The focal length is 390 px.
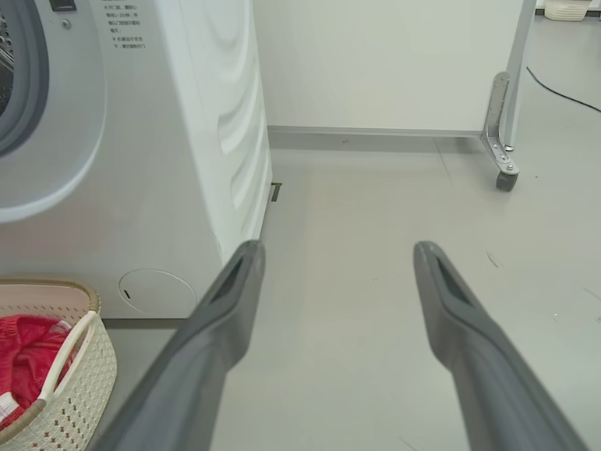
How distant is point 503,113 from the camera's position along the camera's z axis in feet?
2.975

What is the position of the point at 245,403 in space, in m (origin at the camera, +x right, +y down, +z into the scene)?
(-0.070, 0.228, 0.506)

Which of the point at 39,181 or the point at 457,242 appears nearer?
the point at 39,181

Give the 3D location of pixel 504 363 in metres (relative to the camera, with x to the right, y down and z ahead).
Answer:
(0.037, 0.025, 0.068)

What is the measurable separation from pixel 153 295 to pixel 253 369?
6.79 inches

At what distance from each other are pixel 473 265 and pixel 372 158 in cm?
42.9

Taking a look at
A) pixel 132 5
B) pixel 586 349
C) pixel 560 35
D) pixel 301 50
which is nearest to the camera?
pixel 132 5

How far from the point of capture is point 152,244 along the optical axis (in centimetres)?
48.5

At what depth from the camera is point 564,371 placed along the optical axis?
1.686 feet

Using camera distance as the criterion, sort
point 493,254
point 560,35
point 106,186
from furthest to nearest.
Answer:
point 560,35 > point 493,254 > point 106,186

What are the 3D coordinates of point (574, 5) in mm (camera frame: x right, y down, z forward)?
(1790, -1444, 2345)

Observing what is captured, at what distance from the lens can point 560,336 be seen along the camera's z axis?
0.559 m

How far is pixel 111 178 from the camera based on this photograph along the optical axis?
0.424m

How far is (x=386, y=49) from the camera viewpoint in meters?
0.841

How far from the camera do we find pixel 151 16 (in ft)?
1.042

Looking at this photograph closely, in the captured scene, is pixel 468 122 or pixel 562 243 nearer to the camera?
pixel 562 243

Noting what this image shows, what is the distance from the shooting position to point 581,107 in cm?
125.1

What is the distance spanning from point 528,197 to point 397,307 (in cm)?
46.8

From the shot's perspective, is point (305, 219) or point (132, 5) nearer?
point (132, 5)

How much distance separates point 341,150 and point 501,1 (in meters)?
0.495

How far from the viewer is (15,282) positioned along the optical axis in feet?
1.671

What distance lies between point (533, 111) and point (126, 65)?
129.6cm

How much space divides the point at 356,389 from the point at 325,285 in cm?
19.4
